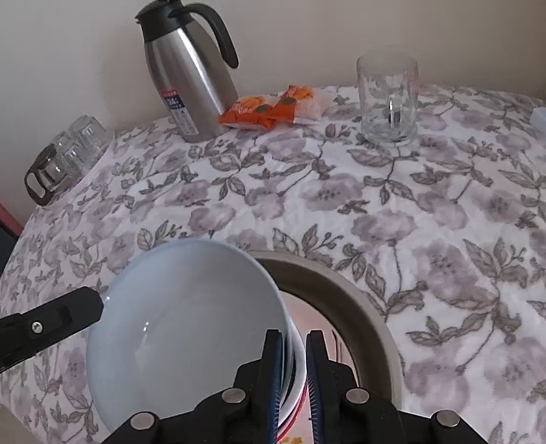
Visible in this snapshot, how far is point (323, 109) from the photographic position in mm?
453

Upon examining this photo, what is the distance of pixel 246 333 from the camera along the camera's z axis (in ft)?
0.454

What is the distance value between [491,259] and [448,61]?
41.7 cm

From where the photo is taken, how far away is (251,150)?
0.429 meters

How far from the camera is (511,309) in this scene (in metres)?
0.203

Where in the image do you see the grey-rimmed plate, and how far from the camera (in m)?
[368,311], 0.196 m

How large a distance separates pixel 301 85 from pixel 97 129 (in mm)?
493

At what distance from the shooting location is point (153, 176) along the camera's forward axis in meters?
0.482

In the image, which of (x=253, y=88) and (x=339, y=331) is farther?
(x=253, y=88)

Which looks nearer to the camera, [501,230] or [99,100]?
[501,230]

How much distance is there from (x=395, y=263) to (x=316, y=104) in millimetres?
280

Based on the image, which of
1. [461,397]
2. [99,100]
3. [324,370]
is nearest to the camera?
[324,370]

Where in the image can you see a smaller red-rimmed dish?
[297, 416]

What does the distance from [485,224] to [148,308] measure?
330 millimetres

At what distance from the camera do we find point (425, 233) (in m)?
0.283

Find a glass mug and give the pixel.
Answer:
(387, 97)

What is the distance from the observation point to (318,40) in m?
0.478

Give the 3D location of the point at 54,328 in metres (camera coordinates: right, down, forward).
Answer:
(-0.098, 0.043, 0.099)

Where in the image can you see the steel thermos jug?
[187,75]

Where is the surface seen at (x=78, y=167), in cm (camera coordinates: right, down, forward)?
(-45.5, -14.2, 57.9)

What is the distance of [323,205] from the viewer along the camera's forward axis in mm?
344
